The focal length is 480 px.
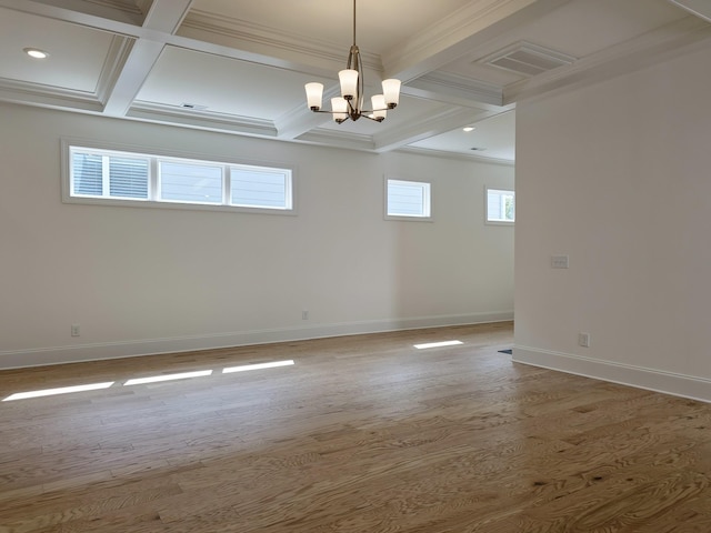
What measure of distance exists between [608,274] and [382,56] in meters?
2.78

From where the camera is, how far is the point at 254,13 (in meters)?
3.49

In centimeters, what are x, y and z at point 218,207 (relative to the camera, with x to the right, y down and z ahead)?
(-172, -75, 606)

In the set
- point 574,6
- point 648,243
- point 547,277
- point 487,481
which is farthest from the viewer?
point 547,277

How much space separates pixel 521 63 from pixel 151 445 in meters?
4.15

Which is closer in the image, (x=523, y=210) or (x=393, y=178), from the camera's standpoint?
(x=523, y=210)

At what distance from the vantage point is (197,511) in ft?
7.04

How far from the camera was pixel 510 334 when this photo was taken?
23.0 feet

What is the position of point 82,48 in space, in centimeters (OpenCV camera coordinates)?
(-222, -177, 393)

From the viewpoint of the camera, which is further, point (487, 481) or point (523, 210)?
point (523, 210)

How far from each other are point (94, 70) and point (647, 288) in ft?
17.1

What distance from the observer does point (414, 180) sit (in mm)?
7633

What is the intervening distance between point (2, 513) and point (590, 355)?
441cm

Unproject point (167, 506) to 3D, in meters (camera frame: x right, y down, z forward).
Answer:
(-0.85, 1.09, 2.19)

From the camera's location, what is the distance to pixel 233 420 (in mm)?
3383

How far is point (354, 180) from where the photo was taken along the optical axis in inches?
279

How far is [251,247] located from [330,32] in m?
3.19

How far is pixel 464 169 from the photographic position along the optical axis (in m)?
8.16

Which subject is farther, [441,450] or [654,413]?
[654,413]

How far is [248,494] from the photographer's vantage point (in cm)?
230

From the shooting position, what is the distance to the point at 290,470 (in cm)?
256

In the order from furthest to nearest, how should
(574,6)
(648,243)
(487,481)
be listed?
(648,243) → (574,6) → (487,481)

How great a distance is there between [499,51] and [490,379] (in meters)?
2.86
